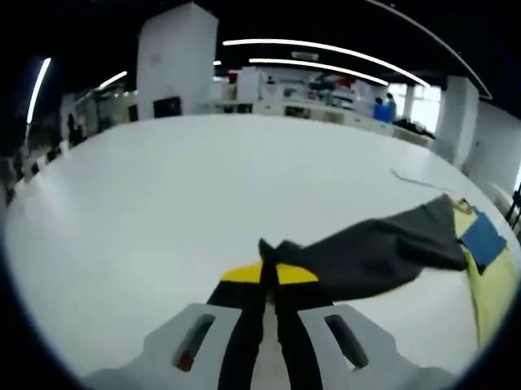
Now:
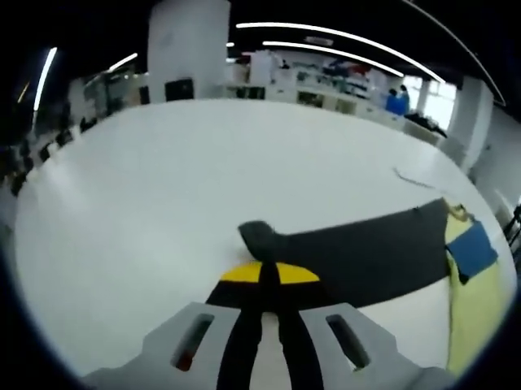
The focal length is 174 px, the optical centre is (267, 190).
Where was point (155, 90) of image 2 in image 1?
[143, 108]
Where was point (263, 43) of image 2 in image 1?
[249, 60]
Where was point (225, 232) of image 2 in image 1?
[217, 247]
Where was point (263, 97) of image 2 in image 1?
[251, 112]
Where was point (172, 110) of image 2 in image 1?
[162, 125]
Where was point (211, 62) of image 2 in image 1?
[198, 80]
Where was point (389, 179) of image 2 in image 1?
[388, 182]
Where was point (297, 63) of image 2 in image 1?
[283, 80]
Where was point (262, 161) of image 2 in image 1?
[254, 170]
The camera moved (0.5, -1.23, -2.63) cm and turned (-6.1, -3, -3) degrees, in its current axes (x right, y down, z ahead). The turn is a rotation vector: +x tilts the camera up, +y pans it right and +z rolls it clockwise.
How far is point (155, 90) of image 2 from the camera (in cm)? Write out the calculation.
In image 1: (143, 108)
Lens distortion: too large to triangulate
Depth ≈ 190.3 cm
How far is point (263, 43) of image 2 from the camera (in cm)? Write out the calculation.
In image 1: (249, 60)
Lens distortion: too large to triangulate
Depth ≈ 421.9 cm
